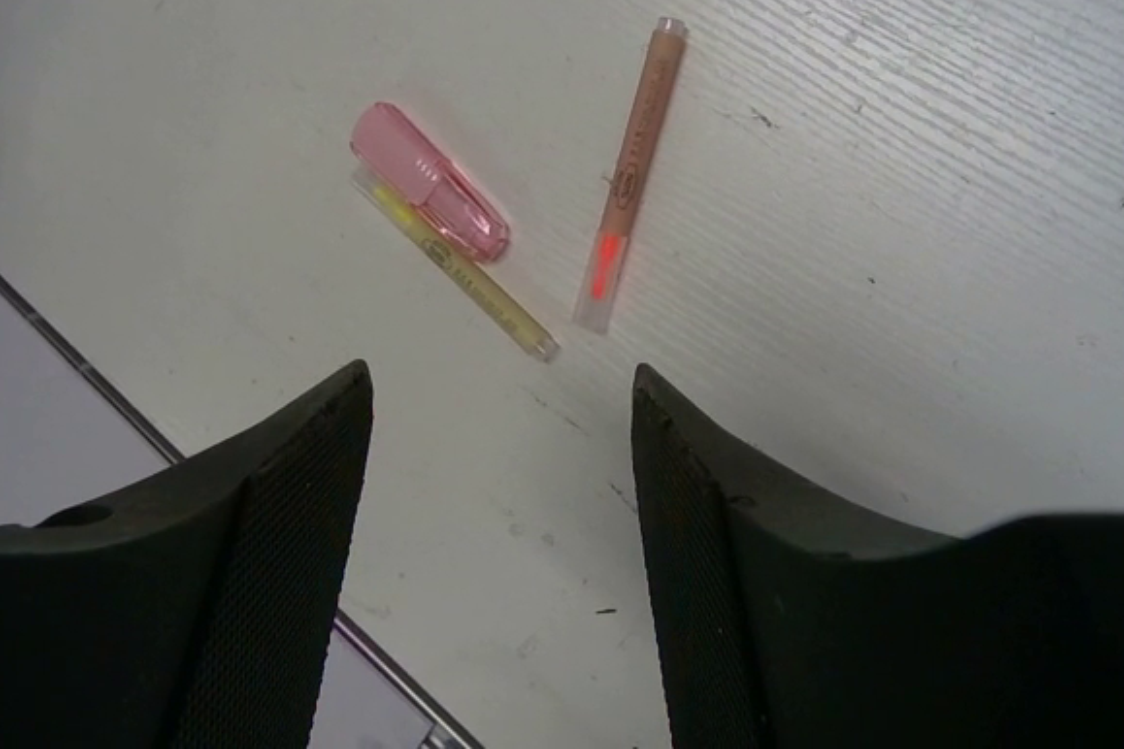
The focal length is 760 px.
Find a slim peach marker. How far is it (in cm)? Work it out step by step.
Pixel: (668, 45)
Endpoints: (588, 327), (673, 21)
Apparent span = sqrt((673 - 588)^2 + (327 - 21)^2) = 318 px
Physical span: about 11.9 cm
Distance = focal length * physical span / apparent span = 760 * 11.9 / 318 = 28.4 cm
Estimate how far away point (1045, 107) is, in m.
0.231
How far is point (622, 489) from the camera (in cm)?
30.3
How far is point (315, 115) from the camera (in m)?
0.352
